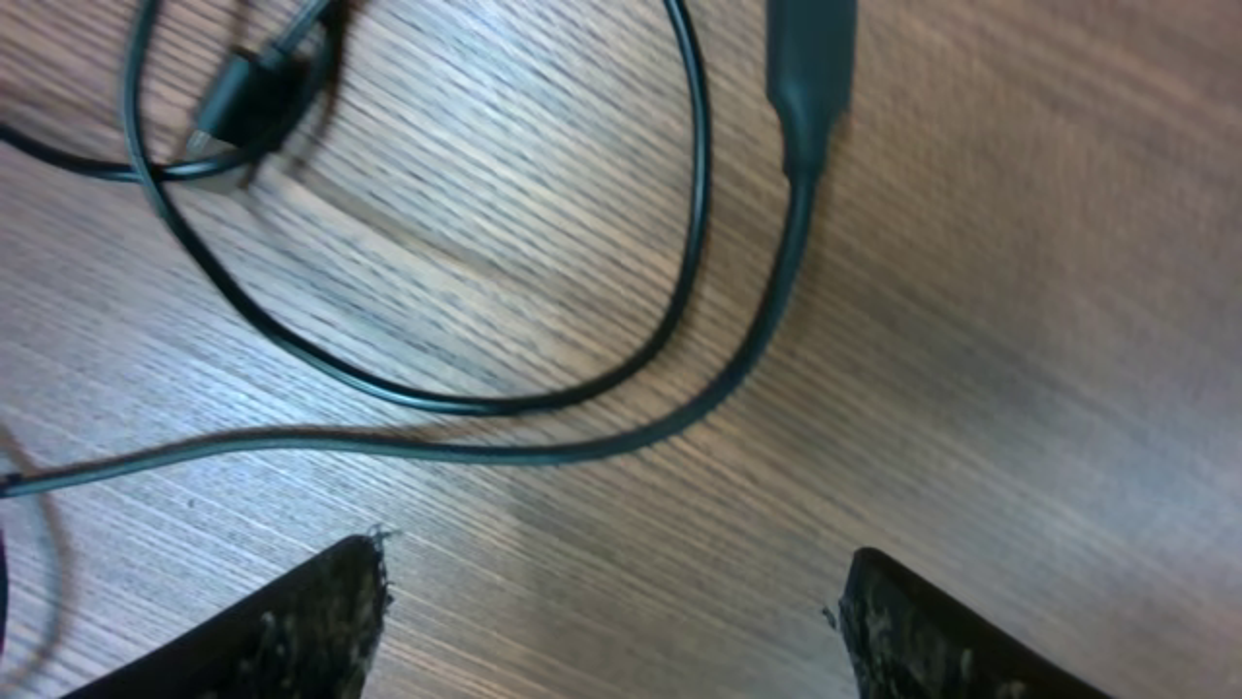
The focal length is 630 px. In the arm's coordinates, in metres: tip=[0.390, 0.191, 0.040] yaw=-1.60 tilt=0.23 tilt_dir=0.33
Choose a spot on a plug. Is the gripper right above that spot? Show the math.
Plug: at (817, 35)
Where the gripper would land: (636, 449)
Error right in the picture ~ 0.033 m
Error up in the picture ~ 0.085 m
Picture right, in the arm's axes = (cos(yaw), sin(yaw)) = (cos(-1.60), sin(-1.60)) = (-0.029, -1.000)
Picture up, in the arm's axes = (-sin(yaw), cos(yaw)) = (1.000, -0.029)
Move = error right * picture right + error up * picture up = 0.033 * (-0.029, -1.000) + 0.085 * (1.000, -0.029) = (0.084, -0.035) m
Target = tip + move = (0.390, 0.191) + (0.084, -0.035) = (0.474, 0.156) m
Distance to move = sqrt(0.084**2 + (-0.035)**2) = 0.091 m
Lined up (within 0.02 m)? 0.091 >= 0.02, so no
